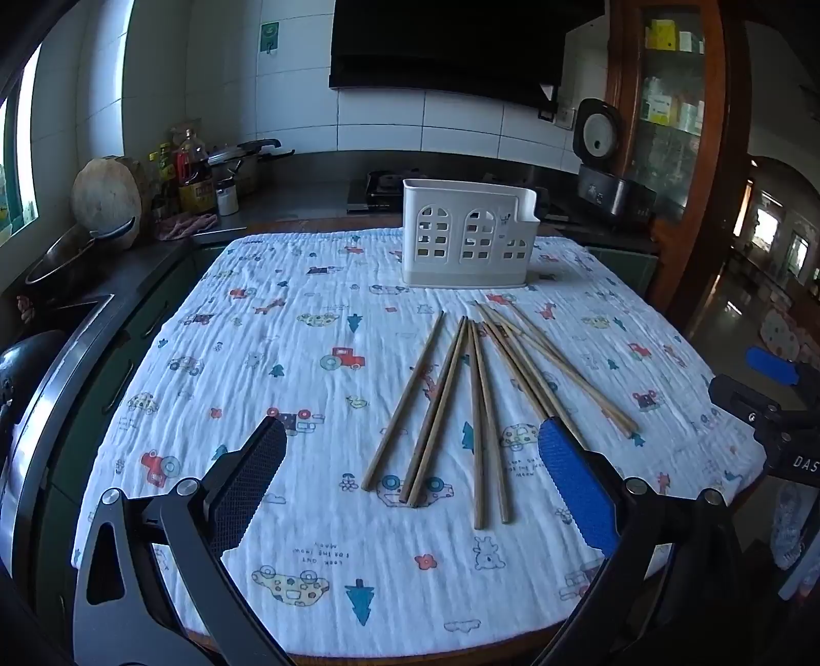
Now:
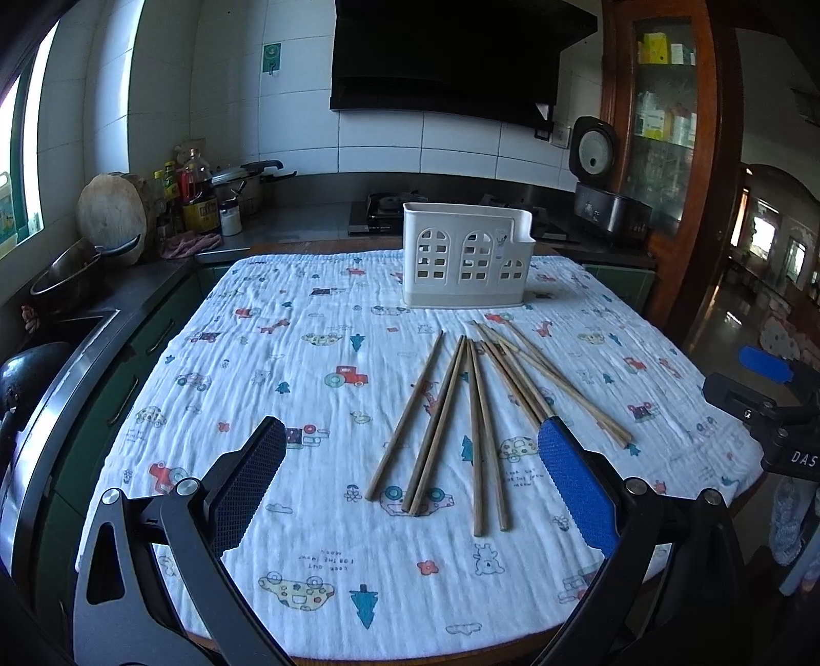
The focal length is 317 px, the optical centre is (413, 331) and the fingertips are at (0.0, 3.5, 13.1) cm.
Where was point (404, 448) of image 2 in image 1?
[402, 435]
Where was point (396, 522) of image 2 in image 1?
[394, 514]
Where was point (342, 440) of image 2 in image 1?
[337, 426]
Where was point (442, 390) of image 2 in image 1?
[442, 373]
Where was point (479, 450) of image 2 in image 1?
[481, 437]
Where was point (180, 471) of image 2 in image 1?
[172, 459]
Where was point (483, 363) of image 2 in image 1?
[484, 346]
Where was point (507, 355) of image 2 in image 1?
[509, 338]
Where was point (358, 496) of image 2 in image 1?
[354, 485]
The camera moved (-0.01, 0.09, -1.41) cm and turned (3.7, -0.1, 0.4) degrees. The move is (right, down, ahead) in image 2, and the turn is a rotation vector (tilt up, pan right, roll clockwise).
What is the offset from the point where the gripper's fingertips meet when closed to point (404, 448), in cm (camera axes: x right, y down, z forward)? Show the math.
In image 1: (402, 435)
Lens distortion: too large to triangulate
Depth by eye ≈ 25.9 cm
Right of the camera ≈ -0.8 cm
Down from the camera ≈ 10.1 cm
Offset = (right, down, depth) - fingertips = (-0.8, 10.1, 25.9) - (0.0, 3.5, 13.1) = (-0.8, 6.6, 12.8) cm
Between the fingers? no
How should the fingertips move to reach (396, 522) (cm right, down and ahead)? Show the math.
In image 1: (394, 514)
Lens distortion: too large to triangulate
Depth by eye ≈ 20.0 cm
Right of the camera ≈ -1.2 cm
Down from the camera ≈ 13.9 cm
Offset = (right, down, depth) - fingertips = (-1.2, 13.9, 20.0) - (0.0, 3.5, 13.1) = (-1.2, 10.4, 6.9) cm
Between the fingers? no
